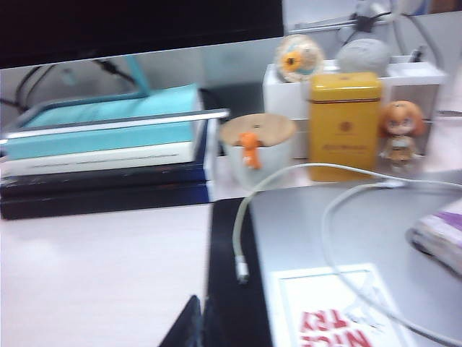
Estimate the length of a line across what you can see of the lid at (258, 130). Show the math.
True size ≈ 10.3 cm
Opposite edges: (220, 130), (295, 130)
Size in the image = 295 − 220 = 75 px
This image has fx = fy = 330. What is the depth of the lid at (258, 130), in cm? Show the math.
Depth = focal length × true size / size in the image = 330 × 10.3 / 75 = 45.3 cm
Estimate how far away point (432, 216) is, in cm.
30.3
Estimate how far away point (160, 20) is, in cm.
43.6
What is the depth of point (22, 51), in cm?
44.6
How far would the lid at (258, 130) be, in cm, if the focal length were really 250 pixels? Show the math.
Depth = focal length × true size / size in the image = 250 × 10.3 / 75 = 34.3 cm
